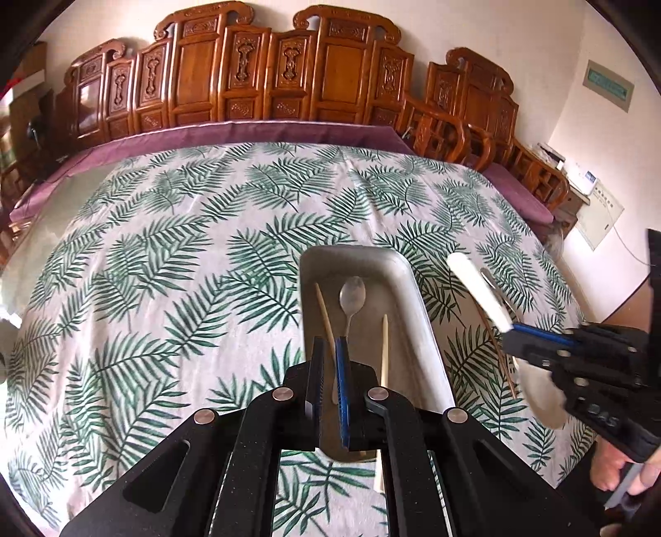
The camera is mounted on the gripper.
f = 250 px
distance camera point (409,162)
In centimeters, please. 59.3 cm
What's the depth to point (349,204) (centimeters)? 41.8 cm
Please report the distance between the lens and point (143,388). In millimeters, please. 188 mm
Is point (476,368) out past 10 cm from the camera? yes
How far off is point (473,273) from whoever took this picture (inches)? 6.4 in
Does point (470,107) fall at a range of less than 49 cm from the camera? no
